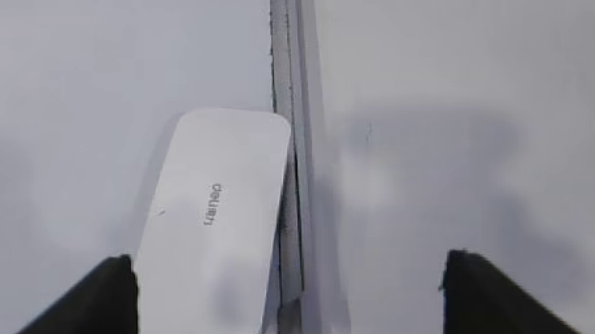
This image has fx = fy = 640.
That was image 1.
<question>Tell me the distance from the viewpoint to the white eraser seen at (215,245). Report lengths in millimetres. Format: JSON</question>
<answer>{"value_mm": 288}</answer>
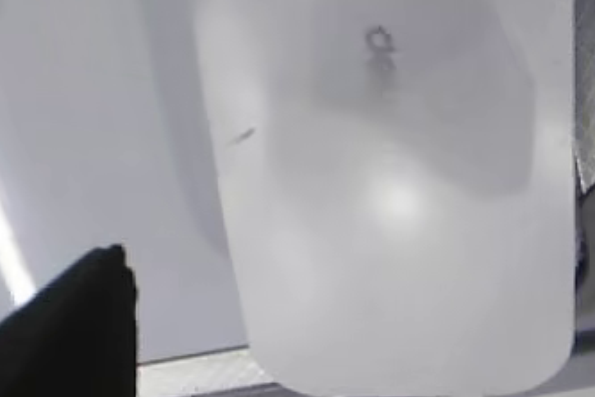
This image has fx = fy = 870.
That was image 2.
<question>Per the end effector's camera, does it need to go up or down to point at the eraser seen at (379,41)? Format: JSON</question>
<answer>{"value": "up"}</answer>
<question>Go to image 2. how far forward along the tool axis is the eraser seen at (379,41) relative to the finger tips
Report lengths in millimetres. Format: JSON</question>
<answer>{"value_mm": 30}</answer>
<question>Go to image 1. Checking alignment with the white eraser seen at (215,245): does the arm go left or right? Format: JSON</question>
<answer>{"value": "left"}</answer>
